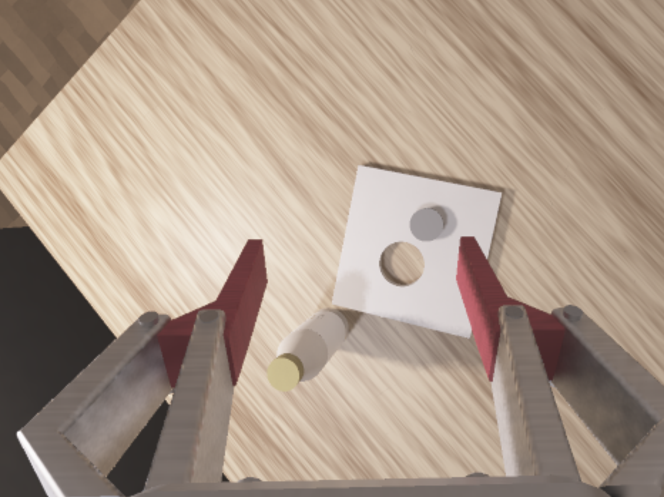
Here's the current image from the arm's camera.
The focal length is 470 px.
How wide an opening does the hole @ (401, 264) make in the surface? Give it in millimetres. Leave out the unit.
51
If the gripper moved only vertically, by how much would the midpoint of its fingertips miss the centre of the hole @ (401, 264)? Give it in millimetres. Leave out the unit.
63
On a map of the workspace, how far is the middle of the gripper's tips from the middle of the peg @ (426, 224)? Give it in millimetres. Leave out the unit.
11
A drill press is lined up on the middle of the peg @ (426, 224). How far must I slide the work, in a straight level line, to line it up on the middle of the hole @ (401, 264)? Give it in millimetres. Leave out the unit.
53
